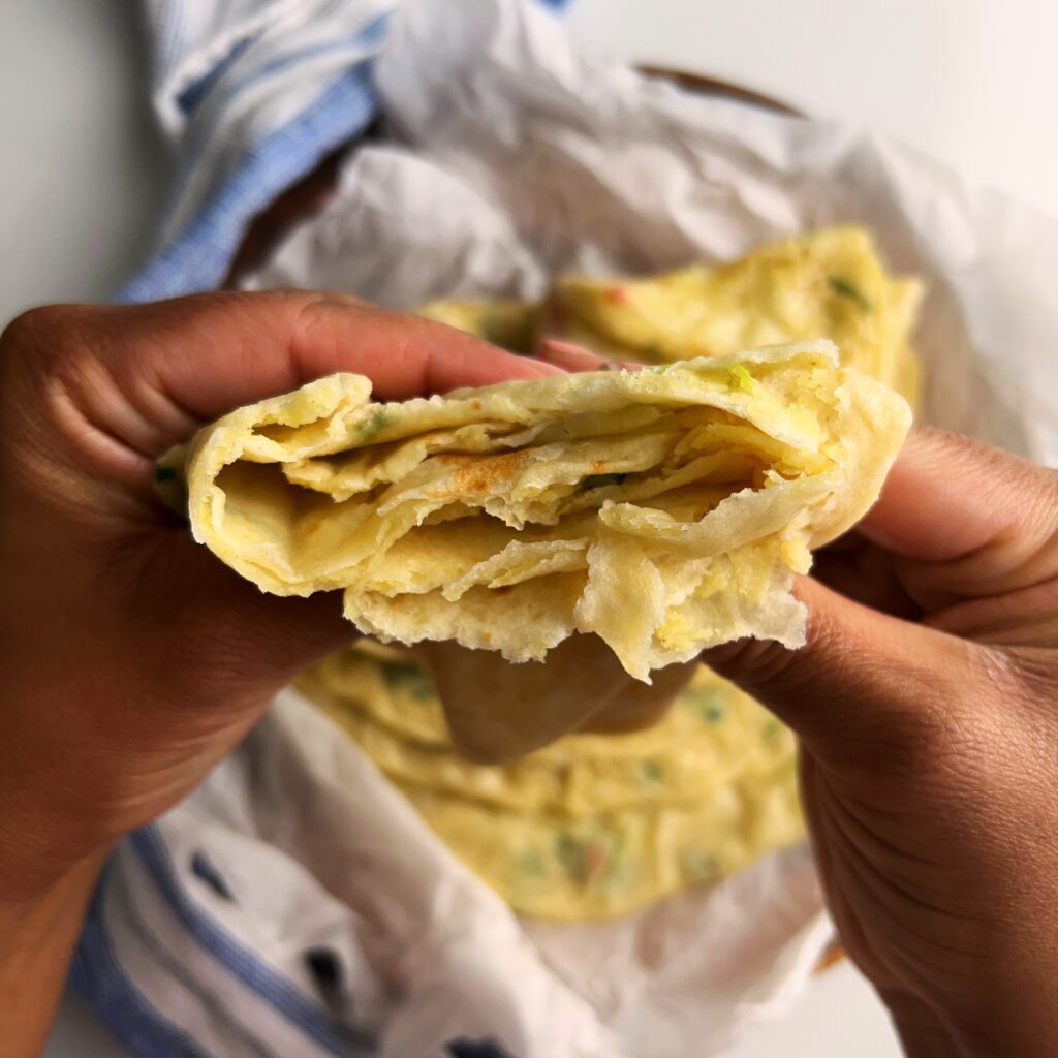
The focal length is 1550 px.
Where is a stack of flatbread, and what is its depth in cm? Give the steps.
Position in the image: (583, 559)
Opposite edges: (371, 754), (884, 273)
Apparent span = sqrt((884 - 371)^2 + (754 - 273)^2) = 703 px
True span ≈ 20.0 cm
Depth = focal length * true span / apparent span = 1550 * 20.0 / 703 = 44.1 cm
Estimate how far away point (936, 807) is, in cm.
50.2
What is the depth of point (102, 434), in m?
0.529
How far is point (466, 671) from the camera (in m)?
0.566
